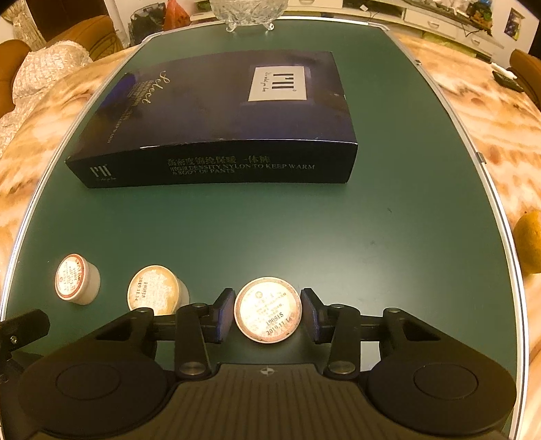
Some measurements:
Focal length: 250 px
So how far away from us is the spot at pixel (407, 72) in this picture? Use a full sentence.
The spot at pixel (407, 72) lies at roughly 309 mm from the camera.
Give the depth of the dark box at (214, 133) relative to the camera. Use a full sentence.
Along the camera's viewing axis, the dark box at (214, 133) is 181 mm out.
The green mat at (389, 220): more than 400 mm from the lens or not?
No.
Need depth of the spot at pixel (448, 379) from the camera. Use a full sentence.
The camera is separated from the spot at pixel (448, 379) by 42 mm.
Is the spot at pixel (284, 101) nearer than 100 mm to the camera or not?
No.
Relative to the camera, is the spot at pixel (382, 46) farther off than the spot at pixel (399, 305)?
Yes.
